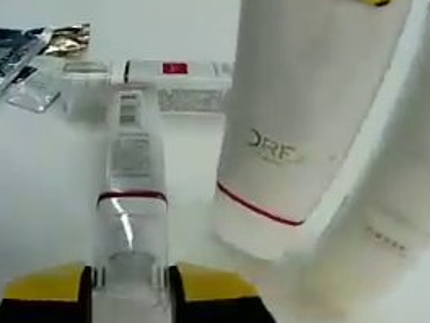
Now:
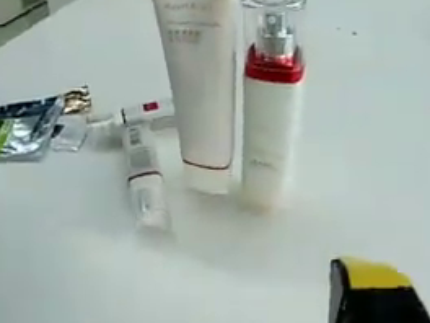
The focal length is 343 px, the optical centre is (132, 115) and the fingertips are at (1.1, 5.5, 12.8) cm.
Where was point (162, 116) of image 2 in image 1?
[194, 89]
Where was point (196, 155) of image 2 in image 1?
[248, 184]
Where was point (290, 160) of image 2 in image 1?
out of view
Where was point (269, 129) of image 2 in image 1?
out of view
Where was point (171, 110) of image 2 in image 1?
[225, 82]
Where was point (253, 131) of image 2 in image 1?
[406, 168]
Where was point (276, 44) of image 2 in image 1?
out of view
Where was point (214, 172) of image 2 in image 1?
[271, 222]
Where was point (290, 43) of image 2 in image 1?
out of view
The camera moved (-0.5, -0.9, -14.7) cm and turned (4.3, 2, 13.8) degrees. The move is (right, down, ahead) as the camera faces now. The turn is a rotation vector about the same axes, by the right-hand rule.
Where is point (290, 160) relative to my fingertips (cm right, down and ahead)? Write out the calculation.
Same point in image 1: out of view, so can't triangulate
Depth ≈ 22.5 cm
Right of the camera ≈ 11.3 cm
Down from the camera ≈ 3.3 cm
Offset = (right, down, depth) - fingertips = (11.3, 3.3, 22.5) - (1.1, 5.5, 12.8) = (10.2, -2.2, 9.7) cm
If I closed now, would that point be between the fingertips? no
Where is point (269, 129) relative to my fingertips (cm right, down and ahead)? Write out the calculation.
Same point in image 1: out of view, so can't triangulate
Depth ≈ 21.1 cm
Right of the camera ≈ 8.9 cm
Down from the camera ≈ 1.0 cm
Offset = (right, down, depth) - fingertips = (8.9, 1.0, 21.1) - (1.1, 5.5, 12.8) = (7.8, -4.5, 8.3) cm
If I closed now, would that point be between the fingertips? no
